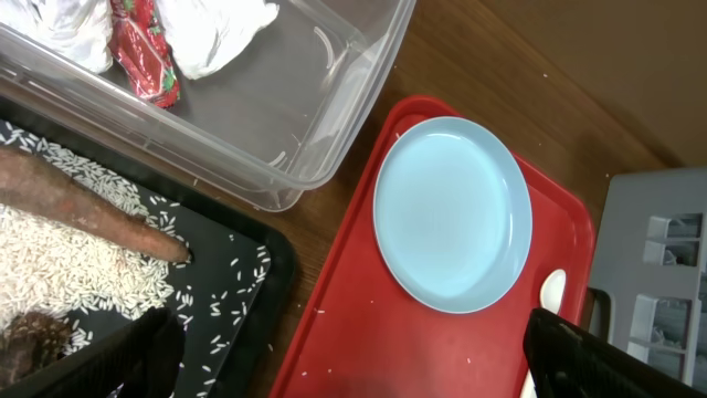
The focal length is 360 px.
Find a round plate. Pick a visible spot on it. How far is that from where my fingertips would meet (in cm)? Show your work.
Where the fingertips would meet: pixel (350, 327), depth ~ 9.5 cm
Round plate: pixel (453, 213), depth ~ 35.4 cm
Forward = object depth - fingertip depth = 35.4 - 9.5 = 25.9 cm
Right of the fingertips ~ 9.9 cm
Down from the fingertips ~ -2.0 cm
Distance = sqrt(forward**2 + right**2 + down**2) = sqrt(25.9**2 + 9.9**2 + (-2.0)**2) = 27.8 cm
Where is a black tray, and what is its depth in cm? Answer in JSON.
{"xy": [249, 343], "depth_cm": 26.5}
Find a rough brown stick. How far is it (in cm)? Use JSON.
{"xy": [40, 191], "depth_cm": 20.5}
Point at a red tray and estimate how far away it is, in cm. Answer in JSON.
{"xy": [379, 347], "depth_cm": 30.9}
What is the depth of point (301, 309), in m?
0.291
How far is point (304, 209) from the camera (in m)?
0.302
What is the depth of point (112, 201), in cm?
24.4
